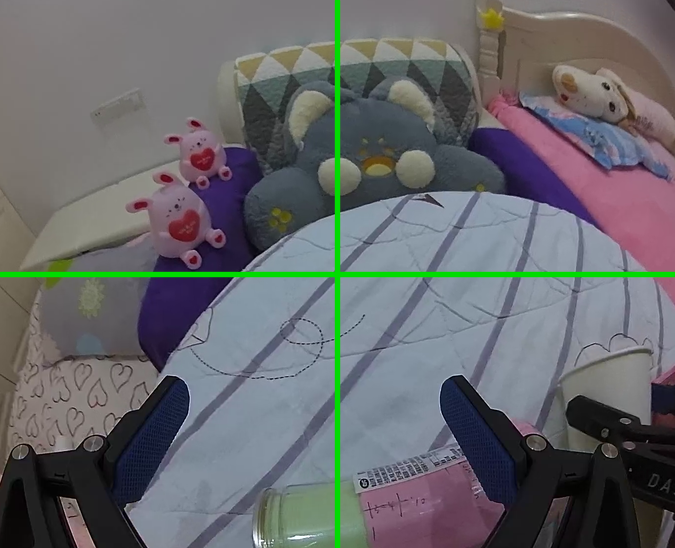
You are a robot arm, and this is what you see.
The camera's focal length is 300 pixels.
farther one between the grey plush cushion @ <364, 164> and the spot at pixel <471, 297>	grey plush cushion @ <364, 164>
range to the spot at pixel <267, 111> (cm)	69.7
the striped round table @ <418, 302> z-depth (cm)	21.6
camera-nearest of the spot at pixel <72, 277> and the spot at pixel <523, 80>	spot at pixel <72, 277>
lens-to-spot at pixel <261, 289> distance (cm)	23.5
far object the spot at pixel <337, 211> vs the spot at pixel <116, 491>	spot at pixel <337, 211>
